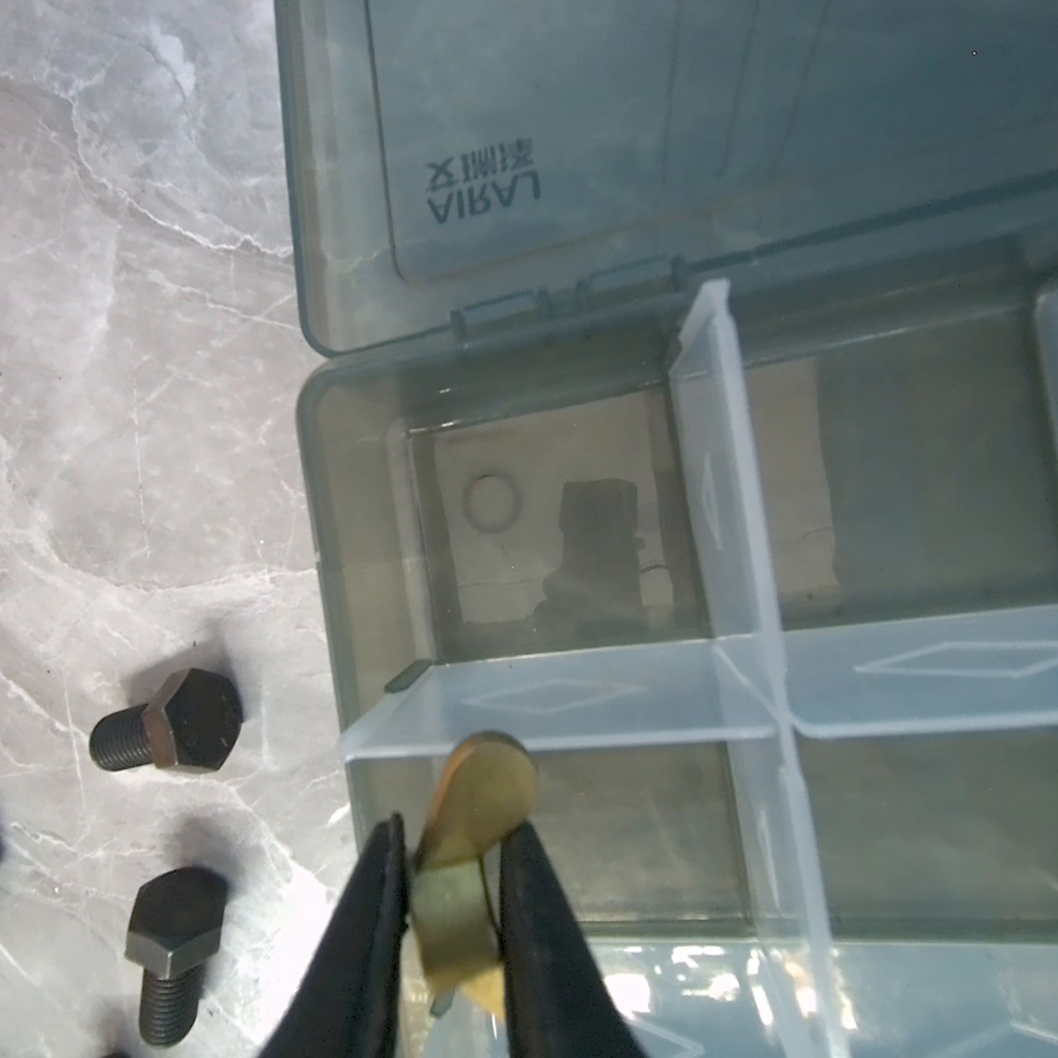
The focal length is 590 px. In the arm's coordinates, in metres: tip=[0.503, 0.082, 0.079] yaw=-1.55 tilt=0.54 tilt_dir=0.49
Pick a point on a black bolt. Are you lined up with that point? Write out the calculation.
Black bolt: pixel (172, 923)
Spot straight below the gripper: (444, 853)
Error right in the picture ≈ -0.087 m
Error up in the picture ≈ -0.051 m
Picture right, in the arm's axes = (cos(yaw), sin(yaw)) = (cos(-1.55), sin(-1.55)) = (0.021, -1.000)
Picture up, in the arm's axes = (-sin(yaw), cos(yaw)) = (1.000, 0.021)
Move = error right · picture right + error up · picture up = -0.087 · (0.021, -1.000) + (-0.051) · (1.000, 0.021) = (-0.053, 0.086) m
Goal = tip + move = (0.503, 0.082) + (-0.053, 0.086) = (0.450, 0.168) m
Length of the move = √((-0.053)² + 0.086²) = 0.101 m
Lined up (within 0.02 m)? 0.101 ≥ 0.02, so no
